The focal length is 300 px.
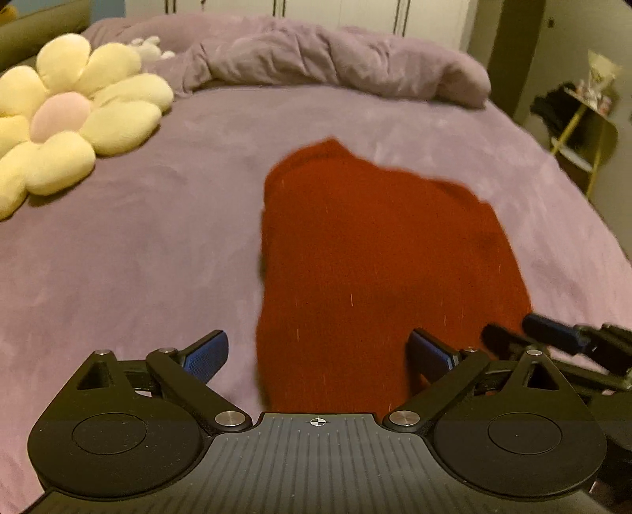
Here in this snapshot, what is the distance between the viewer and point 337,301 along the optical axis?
15.8 cm

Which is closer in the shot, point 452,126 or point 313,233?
point 313,233

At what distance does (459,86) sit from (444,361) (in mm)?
850

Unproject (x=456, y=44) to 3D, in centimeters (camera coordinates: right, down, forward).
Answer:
(95.1, -147.4, 143.5)

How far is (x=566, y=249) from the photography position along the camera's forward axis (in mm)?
333

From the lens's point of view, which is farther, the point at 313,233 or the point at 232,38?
the point at 232,38

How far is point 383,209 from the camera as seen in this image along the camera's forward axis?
8.68 inches

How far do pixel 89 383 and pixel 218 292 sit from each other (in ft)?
0.624

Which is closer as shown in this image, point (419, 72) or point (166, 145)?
point (166, 145)

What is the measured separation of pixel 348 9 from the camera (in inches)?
54.15

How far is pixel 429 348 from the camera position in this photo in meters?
0.115

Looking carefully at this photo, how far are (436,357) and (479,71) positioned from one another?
90.2 centimetres

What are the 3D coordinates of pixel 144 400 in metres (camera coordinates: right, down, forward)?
(-0.045, 0.036, 0.061)

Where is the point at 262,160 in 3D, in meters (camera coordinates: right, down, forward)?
(-0.082, -0.151, 0.419)

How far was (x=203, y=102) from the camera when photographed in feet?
2.004

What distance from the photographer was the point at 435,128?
1.851 ft

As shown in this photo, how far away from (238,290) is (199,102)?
584mm

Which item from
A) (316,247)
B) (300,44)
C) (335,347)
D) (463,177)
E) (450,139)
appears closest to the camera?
(335,347)

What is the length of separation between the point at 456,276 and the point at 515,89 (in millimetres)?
3356

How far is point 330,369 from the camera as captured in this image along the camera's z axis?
5.50 inches

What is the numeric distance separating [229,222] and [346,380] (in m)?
0.243

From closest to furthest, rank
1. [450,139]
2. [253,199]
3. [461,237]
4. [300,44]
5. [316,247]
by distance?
[316,247] → [461,237] → [253,199] → [450,139] → [300,44]

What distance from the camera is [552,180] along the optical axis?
1.593 ft
